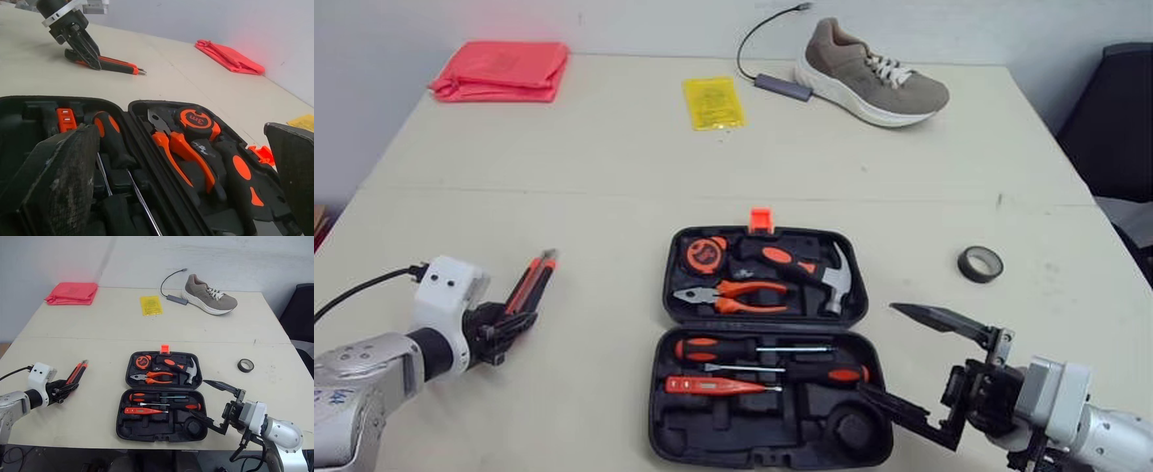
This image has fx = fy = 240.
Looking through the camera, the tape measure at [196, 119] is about 0.339 metres away.
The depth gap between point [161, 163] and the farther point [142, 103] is 0.094 metres.
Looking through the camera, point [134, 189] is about 0.220 metres away.
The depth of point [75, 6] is 0.405 metres.
